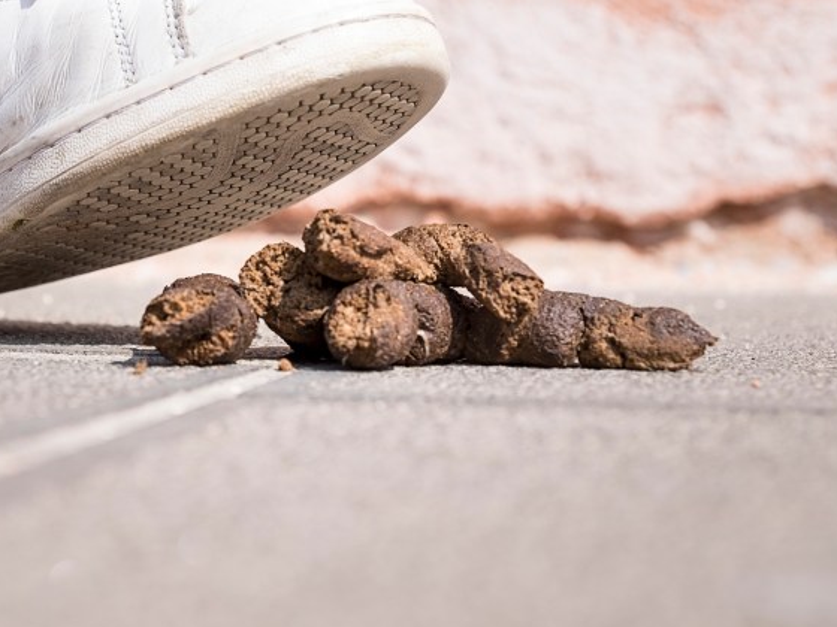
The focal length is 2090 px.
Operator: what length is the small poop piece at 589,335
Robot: Approximately 7.3 centimeters.
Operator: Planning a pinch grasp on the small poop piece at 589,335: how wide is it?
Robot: Approximately 2.1 centimeters.
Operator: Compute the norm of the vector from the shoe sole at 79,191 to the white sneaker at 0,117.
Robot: Approximately 4.3 centimeters.
